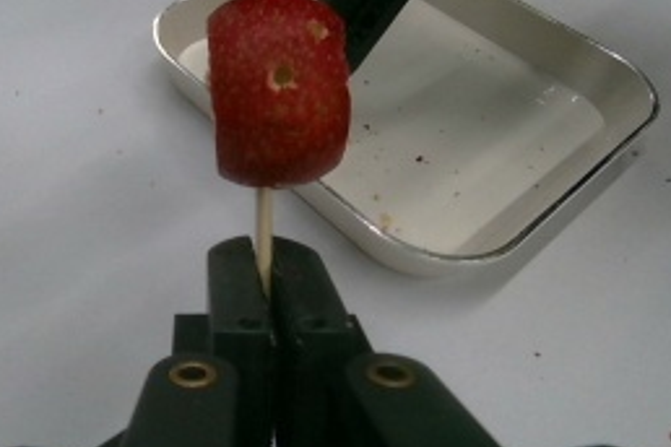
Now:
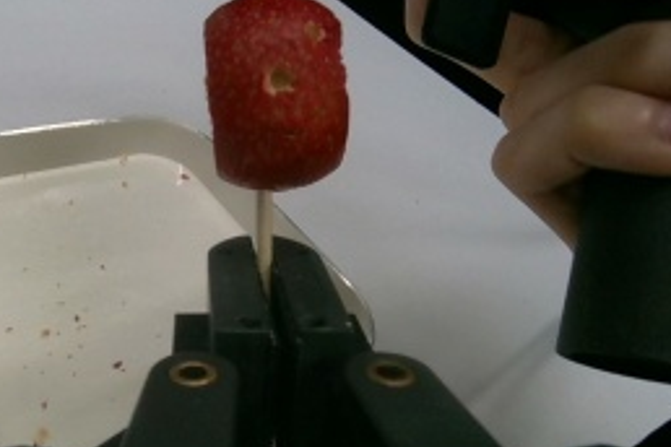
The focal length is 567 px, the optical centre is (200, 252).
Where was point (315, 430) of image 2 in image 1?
on the gripper
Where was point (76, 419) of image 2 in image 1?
[406, 206]
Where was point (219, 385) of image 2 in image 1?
on the gripper
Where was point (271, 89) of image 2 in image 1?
moved
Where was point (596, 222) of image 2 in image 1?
moved
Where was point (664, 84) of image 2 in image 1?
out of view
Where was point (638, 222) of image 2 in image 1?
out of view
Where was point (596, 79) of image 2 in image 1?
out of view
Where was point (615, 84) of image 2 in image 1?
out of view
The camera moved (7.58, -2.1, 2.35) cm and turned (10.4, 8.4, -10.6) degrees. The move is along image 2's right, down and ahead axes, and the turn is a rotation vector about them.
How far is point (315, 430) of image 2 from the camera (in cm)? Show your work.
In image 1: it moves with the camera, so can't triangulate
Depth ≈ 7.8 cm
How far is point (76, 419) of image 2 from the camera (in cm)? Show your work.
In image 1: (406, 206)
Lens distortion: small
With the camera's turn undone = (406, 206) rotated by (-10.4, -8.4, 10.6) degrees = (313, 339)
Disparity in x = 313 - 76 = 237 px
Pixels from centre = 313 - 200 = 113 px
Depth = (focal length · move right - pixels from centre · move ahead) / disparity = (567 · 7.58 - 113 · 2.35) / 237 = (4297.86 - 265.55) / 237 = 4032.31 / 237 = 17.0 cm
